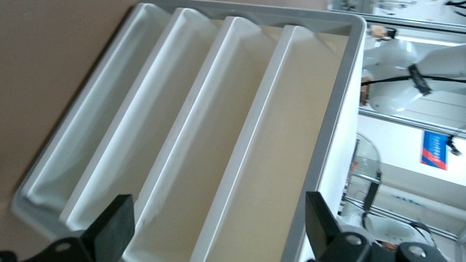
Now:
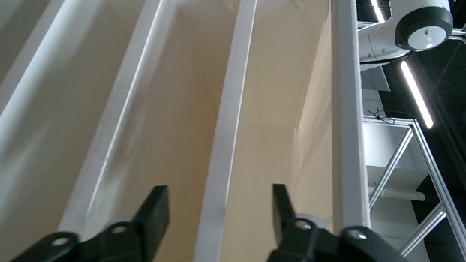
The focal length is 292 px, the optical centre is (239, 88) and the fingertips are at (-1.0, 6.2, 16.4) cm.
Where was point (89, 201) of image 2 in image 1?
[164, 164]
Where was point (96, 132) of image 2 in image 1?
[172, 126]
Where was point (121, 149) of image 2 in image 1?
[186, 137]
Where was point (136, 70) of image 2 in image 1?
[201, 90]
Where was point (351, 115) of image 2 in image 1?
[324, 143]
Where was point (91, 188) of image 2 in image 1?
[166, 157]
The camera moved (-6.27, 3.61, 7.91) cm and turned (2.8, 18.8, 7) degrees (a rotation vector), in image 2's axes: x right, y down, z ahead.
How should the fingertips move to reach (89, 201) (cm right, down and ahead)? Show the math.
Same point in image 1: (164, 164)
Lens distortion: small
Corrected for the turn = (164, 164) rotated by (-2.8, -18.8, -7) degrees = (59, 209)
Shift in x = 59 - 89 = -30 px
Pixels from centre = 59 - 239 = -180 px
Depth = (focal length × move right - pixels from centre × move ahead) / shift = (292 × (-6.27) - (-180) × 7.91) / (-30) = (-1830.84 - (-1423.8)) / (-30) = -407.04 / (-30) = 13.6 cm
Right of the camera = (x - centre x) × depth / focal length = (89 - 239) × 13.6 / 292 = -7.0 cm
Down from the camera = (y - centre y) × depth / focal length = (201 - 88) × 13.6 / 292 = 5.3 cm
Offset = (right, down, depth) - fingertips = (-7.0, 5.3, 13.6) - (-1.0, 6.2, 16.4) = (-6.0, -0.9, -2.8) cm
If I closed now, would that point be between the fingertips? no
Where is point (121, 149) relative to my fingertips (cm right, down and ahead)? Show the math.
Same point in image 1: (186, 137)
Lens distortion: small
Corrected for the turn = (186, 137) rotated by (-2.8, -18.8, -7) degrees = (84, 172)
Shift in x = 84 - 121 = -37 px
Pixels from centre = 84 - 239 = -155 px
Depth = (focal length × move right - pixels from centre × move ahead) / shift = (292 × (-6.27) - (-155) × 7.91) / (-37) = (-1830.84 - (-1226.05)) / (-37) = -604.79 / (-37) = 16.3 cm
Right of the camera = (x - centre x) × depth / focal length = (121 - 239) × 16.3 / 292 = -6.6 cm
Down from the camera = (y - centre y) × depth / focal length = (149 - 88) × 16.3 / 292 = 3.4 cm
Offset = (right, down, depth) - fingertips = (-6.6, 3.4, 16.3) - (-1.0, 6.2, 16.4) = (-5.6, -2.8, -0.1) cm
If I closed now, would that point be between the fingertips? no
